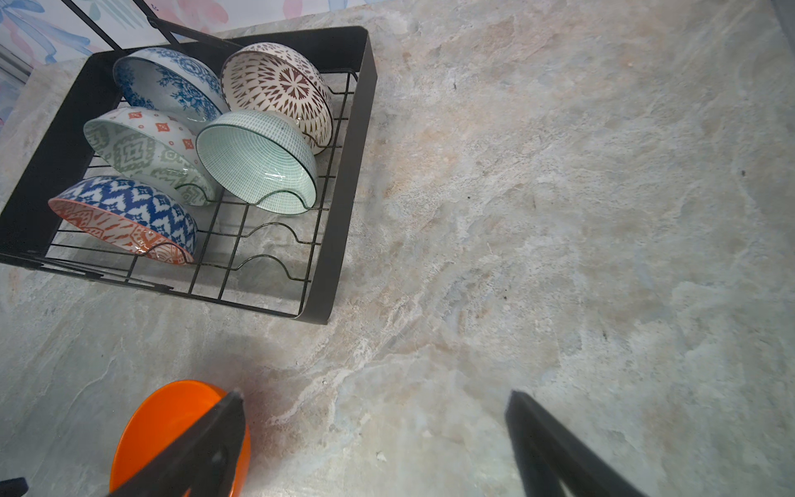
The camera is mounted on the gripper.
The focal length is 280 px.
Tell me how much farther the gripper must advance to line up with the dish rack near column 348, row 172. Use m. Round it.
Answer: 0.21 meters.
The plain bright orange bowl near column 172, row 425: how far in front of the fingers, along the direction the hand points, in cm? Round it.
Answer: 10 centimeters.
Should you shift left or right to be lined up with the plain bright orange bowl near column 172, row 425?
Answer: Left.
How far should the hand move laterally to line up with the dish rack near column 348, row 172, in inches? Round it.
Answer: Left 1 inch.
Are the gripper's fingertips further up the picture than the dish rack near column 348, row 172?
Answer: No.
